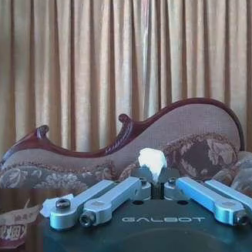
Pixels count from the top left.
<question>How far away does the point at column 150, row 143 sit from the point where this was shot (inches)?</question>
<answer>79</answer>
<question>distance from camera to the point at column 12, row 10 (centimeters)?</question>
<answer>262</answer>
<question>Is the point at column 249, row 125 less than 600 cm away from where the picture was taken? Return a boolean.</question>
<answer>true</answer>
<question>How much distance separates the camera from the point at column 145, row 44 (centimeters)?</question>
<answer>255</answer>
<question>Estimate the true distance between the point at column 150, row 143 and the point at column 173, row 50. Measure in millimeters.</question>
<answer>985</answer>
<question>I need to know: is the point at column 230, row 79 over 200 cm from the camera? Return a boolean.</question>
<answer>true</answer>
